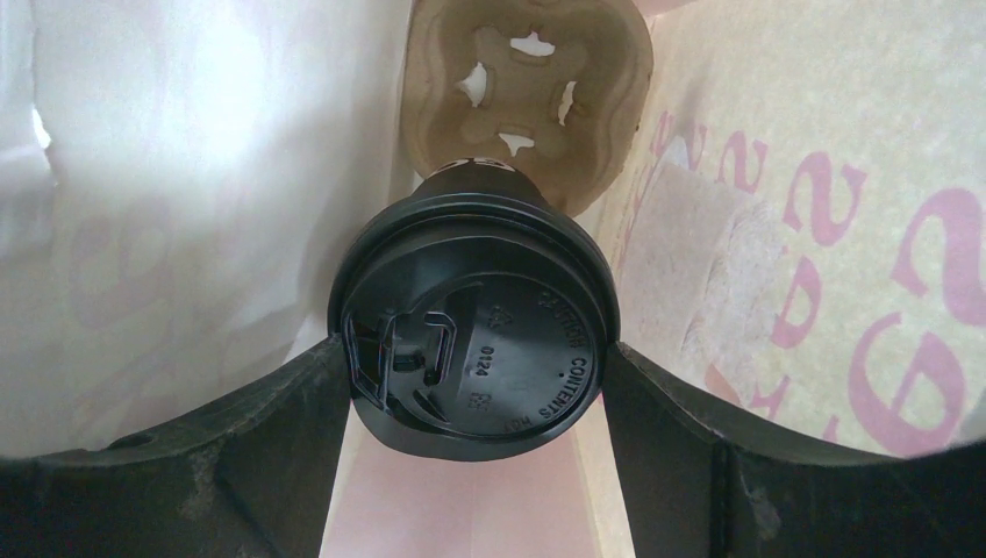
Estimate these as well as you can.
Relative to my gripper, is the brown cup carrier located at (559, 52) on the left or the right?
right
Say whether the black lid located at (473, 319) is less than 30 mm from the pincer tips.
yes
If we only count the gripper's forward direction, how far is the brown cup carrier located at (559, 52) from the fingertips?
~12.7 cm
